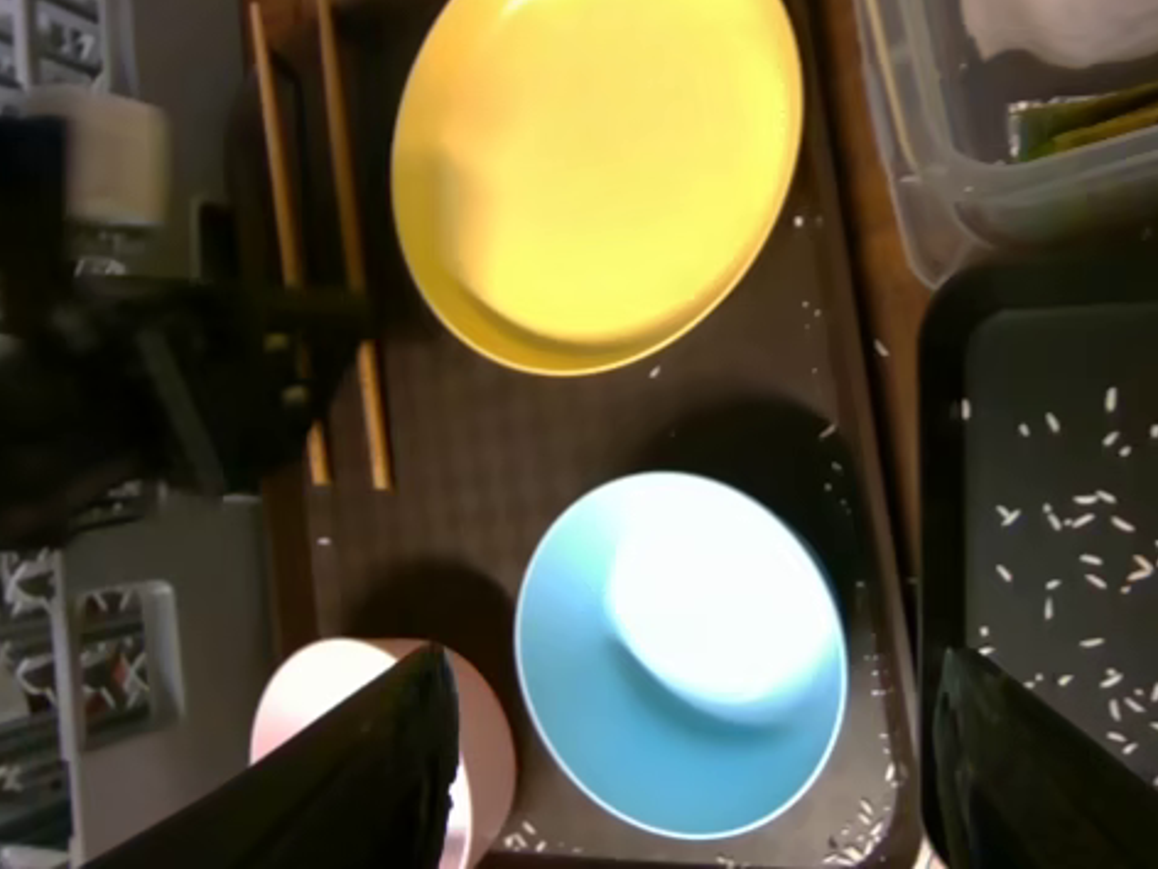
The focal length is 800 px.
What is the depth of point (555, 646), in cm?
29.2
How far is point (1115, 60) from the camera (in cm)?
23.9
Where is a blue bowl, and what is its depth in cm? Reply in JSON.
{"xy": [690, 769], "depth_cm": 28.3}
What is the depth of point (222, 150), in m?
0.399
